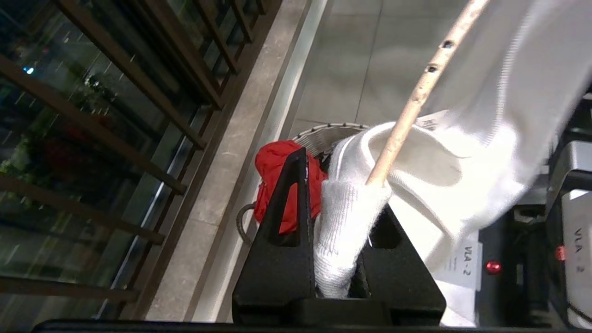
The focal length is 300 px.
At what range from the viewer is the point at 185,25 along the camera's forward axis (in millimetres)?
709

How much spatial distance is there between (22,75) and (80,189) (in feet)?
0.700

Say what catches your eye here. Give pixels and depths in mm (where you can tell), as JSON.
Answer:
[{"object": "wooden stick", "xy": [416, 97]}, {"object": "red cloth", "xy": [269, 168], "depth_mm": 691}, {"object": "garment", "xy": [462, 175]}, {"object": "laundry basket", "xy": [323, 134], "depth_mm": 772}]

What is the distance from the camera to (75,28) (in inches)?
20.13

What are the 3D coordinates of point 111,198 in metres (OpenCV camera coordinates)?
(-0.395, 0.058, 0.632)

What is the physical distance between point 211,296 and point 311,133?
1.741 ft

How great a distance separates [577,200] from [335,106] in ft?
2.724

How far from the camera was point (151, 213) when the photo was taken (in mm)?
737

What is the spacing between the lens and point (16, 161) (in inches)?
18.59

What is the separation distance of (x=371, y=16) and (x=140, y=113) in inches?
44.17

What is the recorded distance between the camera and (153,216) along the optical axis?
0.739 m

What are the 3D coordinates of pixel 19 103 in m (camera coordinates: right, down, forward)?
(-0.436, -0.105, 0.466)

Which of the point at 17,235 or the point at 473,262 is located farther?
the point at 473,262

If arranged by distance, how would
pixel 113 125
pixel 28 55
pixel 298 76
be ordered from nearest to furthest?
pixel 28 55 < pixel 113 125 < pixel 298 76

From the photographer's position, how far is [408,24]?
4.216 feet

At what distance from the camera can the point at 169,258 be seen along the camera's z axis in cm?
74.2

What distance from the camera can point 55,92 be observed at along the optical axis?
50.2 centimetres
